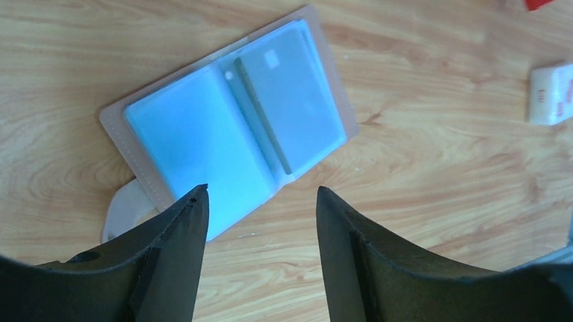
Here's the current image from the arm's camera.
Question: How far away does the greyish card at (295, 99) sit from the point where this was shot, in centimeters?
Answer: Approx. 22.8 cm

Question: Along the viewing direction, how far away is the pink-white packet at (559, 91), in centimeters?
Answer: Approx. 40.6 cm

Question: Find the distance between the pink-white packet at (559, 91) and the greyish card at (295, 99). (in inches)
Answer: Approx. 15.2 in

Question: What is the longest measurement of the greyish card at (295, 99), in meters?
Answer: Approx. 0.089 m

